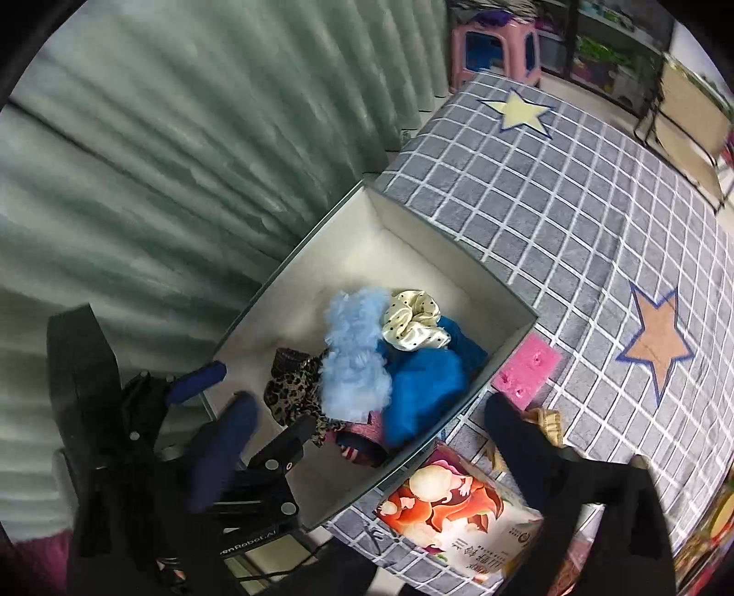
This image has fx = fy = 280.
The point at (263, 83) appears at a camera distance of 44.4 cm.
Comparing how far the point at (252, 157) and the point at (513, 262) are from the camera, the nearer is the point at (513, 262).
distance from the point at (252, 157) to the point at (127, 290) is roughly 42.0 cm
The point at (254, 205) appears at a camera distance of 65.2 cm.
Measured from the camera, the farther of the point at (466, 300) and the point at (220, 130) is the point at (220, 130).
From where the picture was taken, the point at (127, 290) is about 43.7 cm away.
The point at (263, 83) lies at a distance from the point at (254, 205) of about 31.9 cm.
The distance of the point at (513, 262) from the point at (466, 300) is about 7.3 cm.
